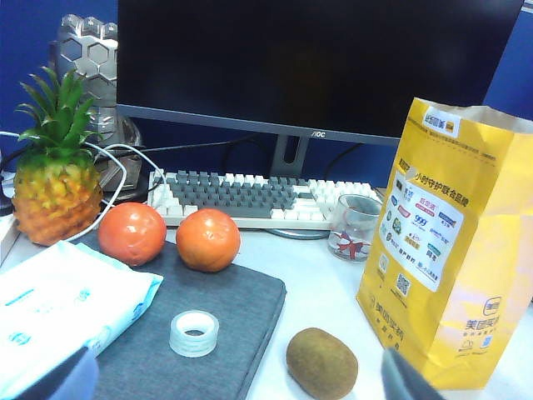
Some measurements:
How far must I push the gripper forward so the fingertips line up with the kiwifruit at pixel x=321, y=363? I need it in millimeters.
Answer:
175 mm.
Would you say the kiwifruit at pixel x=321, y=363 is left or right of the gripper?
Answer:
Right.
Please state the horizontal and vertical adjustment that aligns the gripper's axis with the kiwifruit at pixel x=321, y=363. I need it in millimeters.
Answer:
53 mm right and 228 mm down.
